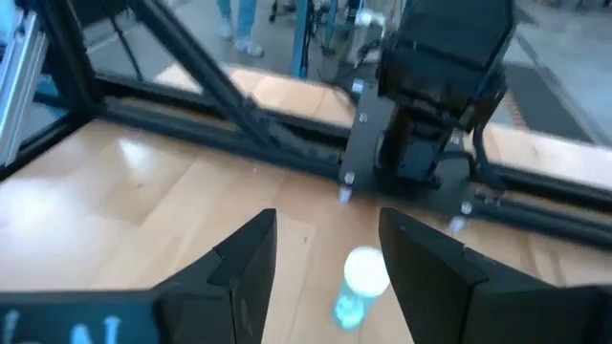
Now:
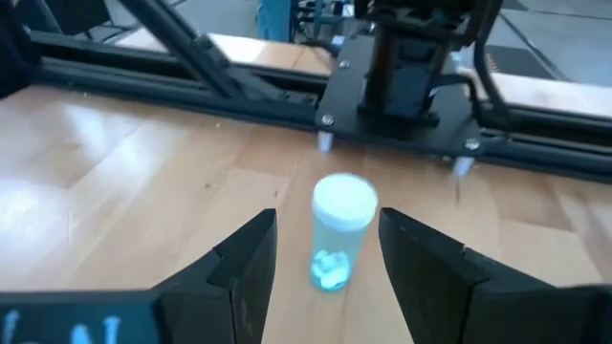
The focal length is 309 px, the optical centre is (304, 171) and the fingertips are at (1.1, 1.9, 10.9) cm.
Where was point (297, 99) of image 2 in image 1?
[324, 156]
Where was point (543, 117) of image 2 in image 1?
[531, 181]
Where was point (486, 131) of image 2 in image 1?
[479, 193]
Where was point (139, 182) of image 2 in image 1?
[194, 224]
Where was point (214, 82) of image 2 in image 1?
[255, 136]
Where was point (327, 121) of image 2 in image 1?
[349, 180]
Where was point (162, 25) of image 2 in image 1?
[210, 82]
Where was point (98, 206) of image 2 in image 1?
[164, 244]
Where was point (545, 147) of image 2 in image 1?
[528, 209]
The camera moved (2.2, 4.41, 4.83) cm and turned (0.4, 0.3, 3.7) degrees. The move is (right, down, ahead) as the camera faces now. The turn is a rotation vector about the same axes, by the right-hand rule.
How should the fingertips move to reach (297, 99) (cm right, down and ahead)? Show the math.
Match in image 1: (324, 156)
Lens distortion: small
Without the rotation = (324, 156) rotated by (-0.4, -0.3, -3.7) degrees = (321, 157)
Parallax in y = 157 - 99 = 58 px
Pixels from centre = 157 - 171 = -14 px
Depth = (focal length · move down - pixels from centre · move ahead) / parallax = (309 · 4.41 - (-14) · 4.83) / 58 = (1362.69 - (-67.62)) / 58 = 1430.31 / 58 = 24.7 cm
Right of the camera = (x - centre x) · depth / focal length = (297 - 304) · 24.7 / 309 = -0.6 cm
Down from the camera = (y - centre y) · depth / focal length = (99 - 171) · 24.7 / 309 = -5.8 cm
Offset = (right, down, depth) - fingertips = (-0.6, -5.8, 24.7) - (1.1, 1.9, 10.9) = (-1.7, -7.7, 13.8) cm
Would the fingertips close on that exact spot? no
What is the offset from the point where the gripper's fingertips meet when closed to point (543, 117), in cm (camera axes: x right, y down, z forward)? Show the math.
Match in image 1: (531, 181)
Lens distortion: small
Without the rotation = (531, 181) rotated by (-0.4, -0.3, -3.7) degrees = (529, 169)
Parallax in y = 169 - 117 = 52 px
Pixels from centre = 169 - 171 = -2 px
Depth = (focal length · move down - pixels from centre · move ahead) / parallax = (309 · 4.41 - (-2) · 4.83) / 52 = (1362.69 - (-9.66)) / 52 = 1372.35 / 52 = 26.4 cm
Right of the camera ≈ 20.8 cm
Down from the camera ≈ -4.7 cm
Offset = (right, down, depth) - fingertips = (20.8, -4.7, 26.4) - (1.1, 1.9, 10.9) = (19.7, -6.6, 15.5) cm
Would the fingertips close on that exact spot? no
